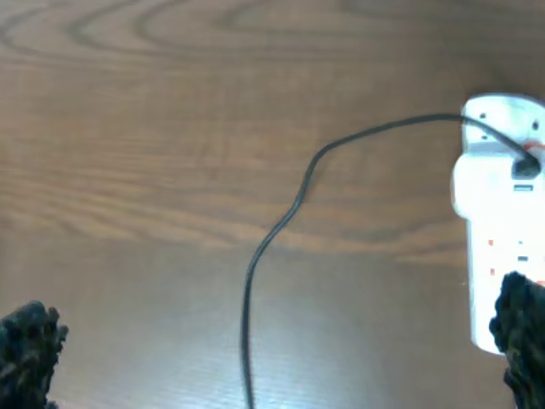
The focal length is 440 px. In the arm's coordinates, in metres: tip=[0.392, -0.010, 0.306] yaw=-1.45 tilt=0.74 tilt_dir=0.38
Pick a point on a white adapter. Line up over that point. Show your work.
White adapter: at (504, 203)
Spot straight below the gripper: (342, 298)
Error right in the picture ≈ 0.125 m
Error up in the picture ≈ 0.069 m
Picture right, in the arm's axes = (cos(yaw), sin(yaw)) = (cos(-1.45), sin(-1.45)) = (0.121, -0.993)
Picture up, in the arm's axes = (-sin(yaw), cos(yaw)) = (0.993, 0.121)
Move = error right · picture right + error up · picture up = 0.125 · (0.121, -0.993) + 0.069 · (0.993, 0.121) = (0.084, -0.116) m
Target = tip + move = (0.392, -0.010) + (0.084, -0.116) = (0.476, -0.126) m
Length of the move = √(0.084² + (-0.116)²) = 0.143 m
Already lined up (within 0.02 m)? 0.143 ≥ 0.02, so no
